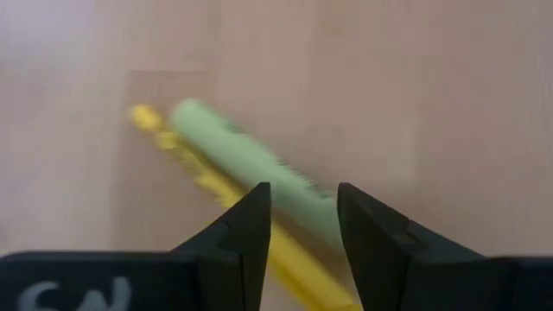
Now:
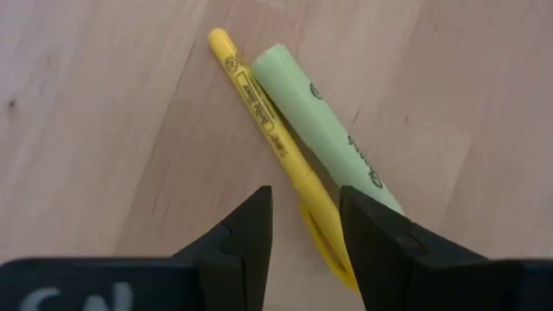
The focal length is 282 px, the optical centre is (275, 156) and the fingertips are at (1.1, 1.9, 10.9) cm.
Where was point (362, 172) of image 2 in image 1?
[300, 187]
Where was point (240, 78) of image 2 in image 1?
[166, 143]
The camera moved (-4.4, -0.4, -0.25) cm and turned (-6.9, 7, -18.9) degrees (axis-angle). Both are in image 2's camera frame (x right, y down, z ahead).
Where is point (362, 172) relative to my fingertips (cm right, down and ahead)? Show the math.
Match in image 1: (300, 187)
Lens distortion: small
Corrected for the turn = (300, 187) rotated by (6.9, -7, 18.9) degrees = (260, 154)
Parallax in x = 260 − 362 = -102 px
Pixels from centre = 260 − 275 = -15 px
Depth = (focal length × move right − pixels from centre × move ahead) / parallax = (282 × (-4.4) − (-15) × (-0.25)) / (-102) = (-1240.8 − 3.75) / (-102) = -1244.55 / (-102) = 12.2 cm
Right of the camera = (x − centre x) × depth / focal length = (362 − 275) × 12.2 / 282 = 3.8 cm
Down from the camera = (y − centre y) × depth / focal length = (172 − 156) × 12.2 / 282 = 0.7 cm
From the fingertips = (right, down, depth) − fingertips = (3.8, 0.7, 12.2) − (1.1, 1.9, 10.9) = (2.7, -1.2, 1.3) cm
Is that point where the fingertips would close? no
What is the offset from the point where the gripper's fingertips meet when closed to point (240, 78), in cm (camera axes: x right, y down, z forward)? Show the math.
Match in image 1: (166, 143)
Lens distortion: small
Corrected for the turn = (166, 143) rotated by (6.9, -7, 18.9) degrees = (139, 64)
Parallax in x = 139 − 240 = -101 px
Pixels from centre = 139 − 275 = -136 px
Depth = (focal length × move right − pixels from centre × move ahead) / parallax = (282 × (-4.4) − (-136) × (-0.25)) / (-101) = (-1240.8 − 34) / (-101) = -1274.8 / (-101) = 12.6 cm
Right of the camera = (x − centre x) × depth / focal length = (240 − 275) × 12.6 / 282 = -1.6 cm
Down from the camera = (y − centre y) × depth / focal length = (78 − 156) × 12.6 / 282 = -3.5 cm
From the fingertips = (right, down, depth) − fingertips = (-1.6, -3.5, 12.6) − (1.1, 1.9, 10.9) = (-2.7, -5.4, 1.7) cm
Is that point where the fingertips would close? no
